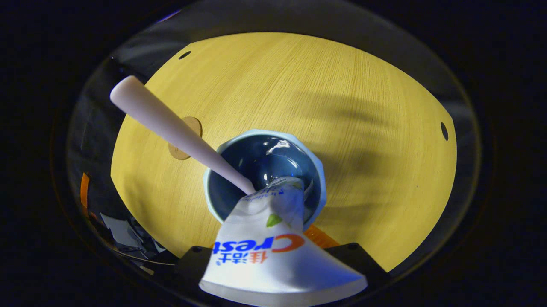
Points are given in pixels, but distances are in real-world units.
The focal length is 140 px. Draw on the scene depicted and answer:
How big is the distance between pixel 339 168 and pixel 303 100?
12.0cm

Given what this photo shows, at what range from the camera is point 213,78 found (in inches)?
8.37

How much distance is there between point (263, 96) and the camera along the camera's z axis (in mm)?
191

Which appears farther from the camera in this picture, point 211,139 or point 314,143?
point 211,139

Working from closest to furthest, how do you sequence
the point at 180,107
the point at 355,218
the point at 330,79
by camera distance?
the point at 355,218
the point at 330,79
the point at 180,107

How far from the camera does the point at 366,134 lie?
0.530 ft

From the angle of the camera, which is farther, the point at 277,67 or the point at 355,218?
the point at 277,67

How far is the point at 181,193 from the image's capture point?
7.57 inches

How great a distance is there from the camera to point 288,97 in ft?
0.608

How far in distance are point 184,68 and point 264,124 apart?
0.333 meters

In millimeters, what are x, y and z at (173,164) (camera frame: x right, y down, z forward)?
(-183, 14, 201)

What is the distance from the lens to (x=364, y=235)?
141 millimetres

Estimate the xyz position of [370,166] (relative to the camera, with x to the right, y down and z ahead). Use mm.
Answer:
(135, 14, 157)

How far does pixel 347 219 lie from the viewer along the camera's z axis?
15.2 cm

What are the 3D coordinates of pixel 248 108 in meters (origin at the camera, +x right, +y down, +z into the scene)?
(-0.038, -0.083, 0.192)

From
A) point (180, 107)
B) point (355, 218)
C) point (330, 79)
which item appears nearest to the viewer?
point (355, 218)

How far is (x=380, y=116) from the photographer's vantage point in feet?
0.525

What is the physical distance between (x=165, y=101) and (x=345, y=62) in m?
0.415

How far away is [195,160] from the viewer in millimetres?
195

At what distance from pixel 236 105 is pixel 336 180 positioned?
192 millimetres

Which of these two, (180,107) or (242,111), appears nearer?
(242,111)

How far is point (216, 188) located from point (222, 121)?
0.146m

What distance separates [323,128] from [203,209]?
226 millimetres
